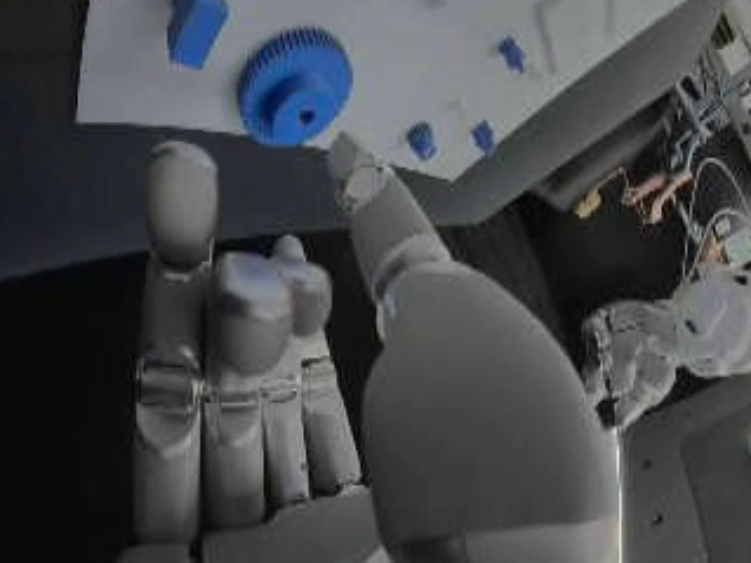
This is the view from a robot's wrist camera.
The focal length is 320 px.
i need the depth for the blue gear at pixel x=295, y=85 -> 0.128 meters, roughly.
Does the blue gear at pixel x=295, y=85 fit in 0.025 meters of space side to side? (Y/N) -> N
